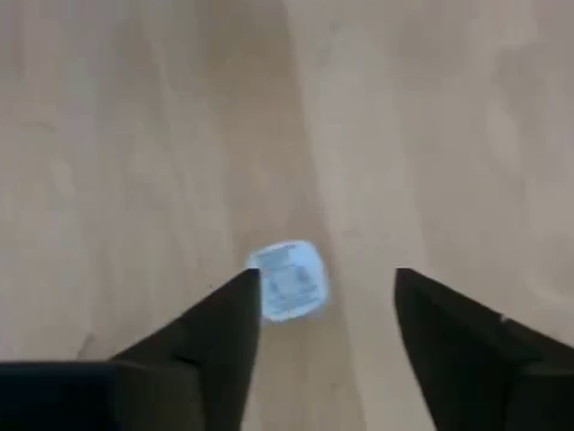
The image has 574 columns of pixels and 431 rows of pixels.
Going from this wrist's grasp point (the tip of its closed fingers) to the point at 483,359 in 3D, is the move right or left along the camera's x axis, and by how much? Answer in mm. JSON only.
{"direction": "right", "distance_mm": 22}

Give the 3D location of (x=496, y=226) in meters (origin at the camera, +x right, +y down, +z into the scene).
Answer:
(0.106, 0.006, 0.194)

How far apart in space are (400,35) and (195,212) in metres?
0.145

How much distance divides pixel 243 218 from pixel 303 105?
0.218ft

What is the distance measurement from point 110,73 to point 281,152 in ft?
0.322

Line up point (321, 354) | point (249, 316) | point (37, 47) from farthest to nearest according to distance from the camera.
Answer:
point (37, 47), point (321, 354), point (249, 316)

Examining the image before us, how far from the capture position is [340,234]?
0.191 metres

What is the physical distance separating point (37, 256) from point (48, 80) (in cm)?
9.0

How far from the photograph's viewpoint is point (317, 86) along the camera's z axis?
0.668 ft

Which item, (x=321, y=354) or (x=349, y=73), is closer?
(x=321, y=354)

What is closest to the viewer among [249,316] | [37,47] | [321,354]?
[249,316]

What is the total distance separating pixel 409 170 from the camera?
19.8 centimetres

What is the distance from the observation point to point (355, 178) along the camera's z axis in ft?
0.643

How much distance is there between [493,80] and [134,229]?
0.203 m

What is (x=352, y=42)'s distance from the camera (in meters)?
0.209

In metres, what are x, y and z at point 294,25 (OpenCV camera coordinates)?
(0.004, -0.102, 0.209)

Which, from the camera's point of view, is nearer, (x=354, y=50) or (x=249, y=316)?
(x=249, y=316)

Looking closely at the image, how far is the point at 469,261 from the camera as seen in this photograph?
0.191 meters

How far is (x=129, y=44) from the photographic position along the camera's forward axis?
0.668 feet

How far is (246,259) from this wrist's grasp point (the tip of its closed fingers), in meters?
0.084

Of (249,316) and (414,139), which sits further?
(414,139)

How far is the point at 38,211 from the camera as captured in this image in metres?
0.187

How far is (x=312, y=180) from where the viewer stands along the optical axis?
195 millimetres

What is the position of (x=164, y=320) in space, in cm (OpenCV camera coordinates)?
(-5.7, 4.9, 18.1)

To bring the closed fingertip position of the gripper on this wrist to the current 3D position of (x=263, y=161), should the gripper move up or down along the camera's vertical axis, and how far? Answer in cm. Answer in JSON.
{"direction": "up", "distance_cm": 4.6}

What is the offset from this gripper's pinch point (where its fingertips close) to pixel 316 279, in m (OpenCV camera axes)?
(0.000, 0.007, 0.046)

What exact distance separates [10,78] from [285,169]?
0.488 feet
